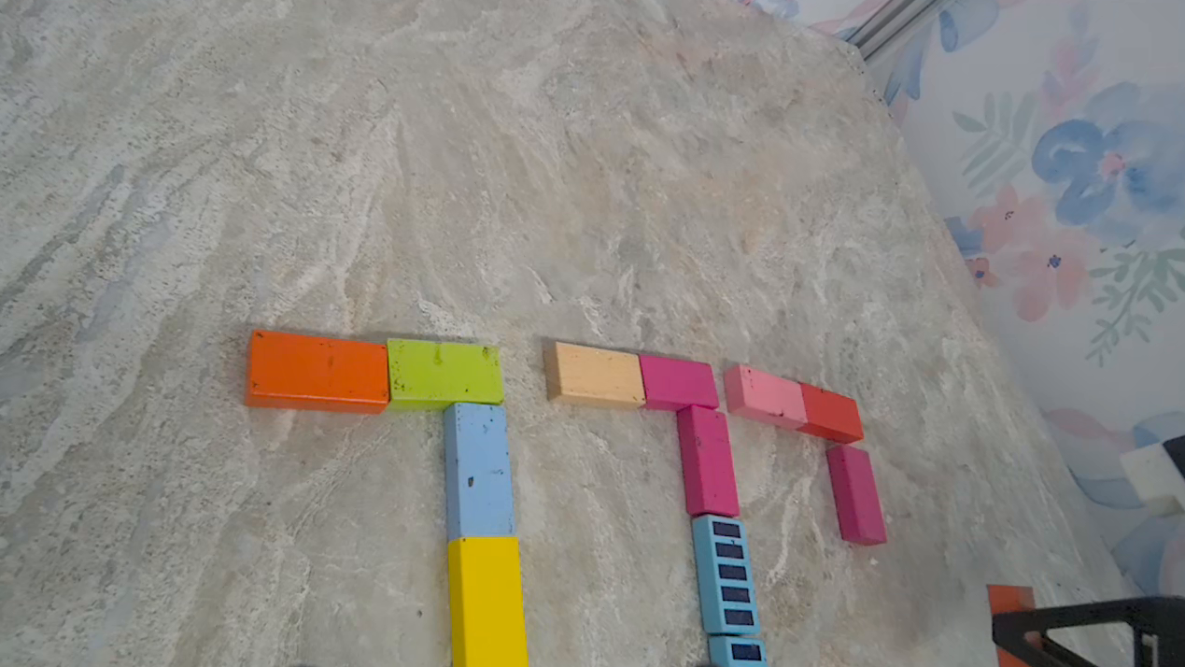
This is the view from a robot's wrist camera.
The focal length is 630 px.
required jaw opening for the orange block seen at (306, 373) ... 3.0 cm
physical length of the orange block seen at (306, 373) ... 6.0 cm
